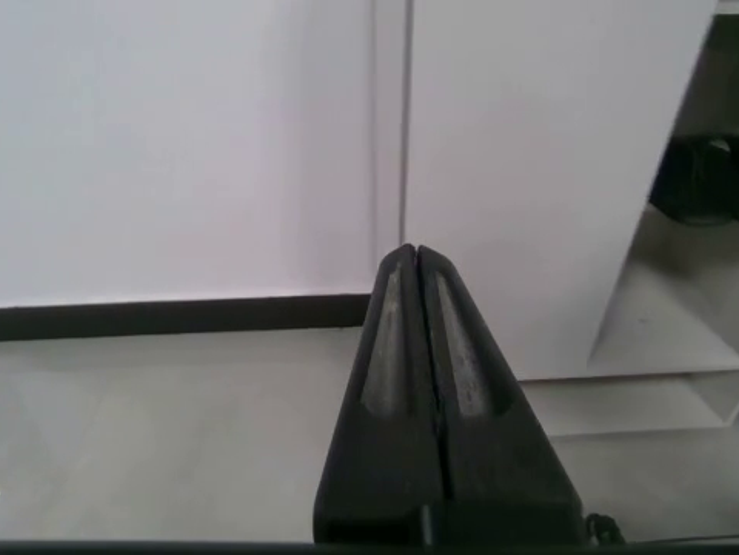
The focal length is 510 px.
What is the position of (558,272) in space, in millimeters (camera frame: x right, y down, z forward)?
(176, -5, 466)

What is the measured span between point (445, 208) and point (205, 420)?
0.411 metres

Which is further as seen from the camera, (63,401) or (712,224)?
(63,401)

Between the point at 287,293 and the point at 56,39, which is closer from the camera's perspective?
the point at 56,39

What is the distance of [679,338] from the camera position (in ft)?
1.954

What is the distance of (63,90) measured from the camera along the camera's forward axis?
55.1 cm

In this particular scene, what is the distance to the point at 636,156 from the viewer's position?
403 millimetres

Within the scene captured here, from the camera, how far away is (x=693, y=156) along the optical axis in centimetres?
51.6

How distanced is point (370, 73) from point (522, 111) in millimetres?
242

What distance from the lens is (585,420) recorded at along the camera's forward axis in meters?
0.632

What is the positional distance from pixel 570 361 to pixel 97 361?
612mm

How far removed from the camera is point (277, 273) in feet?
2.348

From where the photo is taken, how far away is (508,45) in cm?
34.4

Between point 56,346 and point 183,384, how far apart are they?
0.683ft

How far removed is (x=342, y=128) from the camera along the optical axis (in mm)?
596

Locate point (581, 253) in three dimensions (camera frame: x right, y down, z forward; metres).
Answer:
(0.193, -0.022, 0.456)

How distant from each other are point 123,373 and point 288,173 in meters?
0.352

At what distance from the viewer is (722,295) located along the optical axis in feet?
1.965

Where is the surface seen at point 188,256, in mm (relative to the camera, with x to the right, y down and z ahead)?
(-246, -28, 690)

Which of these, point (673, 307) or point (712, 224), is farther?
point (673, 307)

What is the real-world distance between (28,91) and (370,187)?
394 mm
